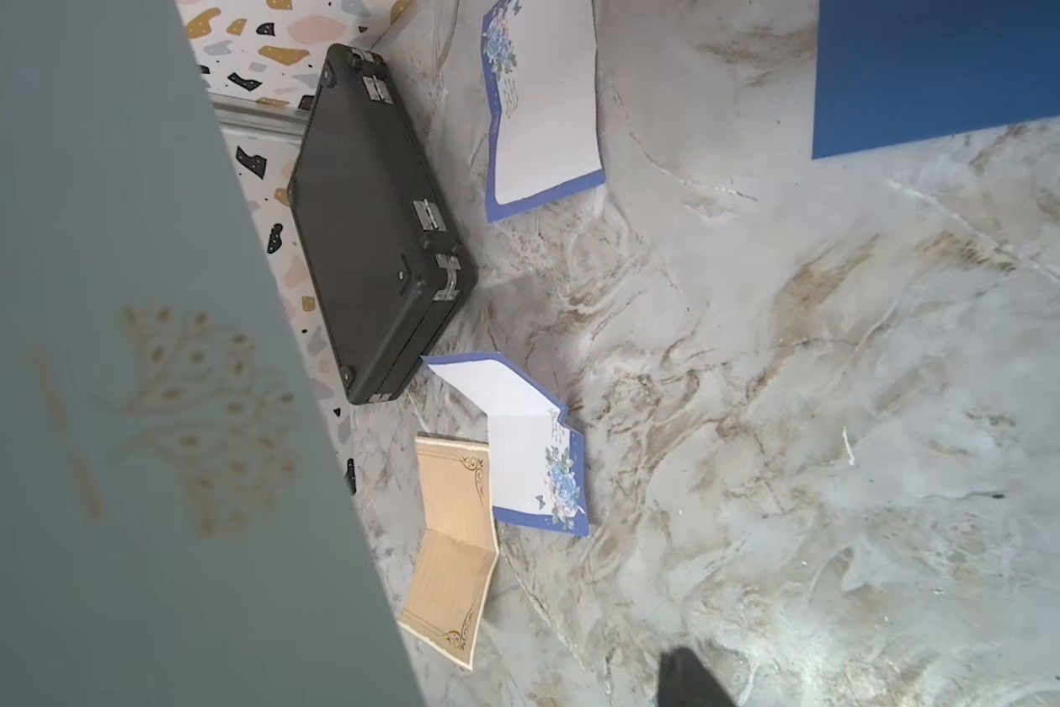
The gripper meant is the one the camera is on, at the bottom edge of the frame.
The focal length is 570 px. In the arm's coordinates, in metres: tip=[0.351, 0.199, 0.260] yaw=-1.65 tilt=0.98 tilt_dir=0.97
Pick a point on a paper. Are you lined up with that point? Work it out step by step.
Paper: at (538, 39)
Going straight down, the gripper lands at: (964, 469)
Gap right in the picture ≈ -0.266 m
Gap up in the picture ≈ 0.262 m
Picture right, in the arm's axes = (cos(yaw), sin(yaw)) = (cos(-1.65), sin(-1.65)) = (-0.079, -0.997)
Picture up, in the arm's axes = (-sin(yaw), cos(yaw)) = (0.997, -0.079)
Move = gap right × picture right + gap up × picture up = -0.266 × (-0.079, -0.997) + 0.262 × (0.997, -0.079) = (0.282, 0.245) m
New position = tip + move = (0.351, 0.199) + (0.282, 0.245) = (0.633, 0.444) m
Length of the move = √(0.282² + 0.245²) = 0.374 m
Lined up (within 0.02 m)? 0.374 ≥ 0.02, so no
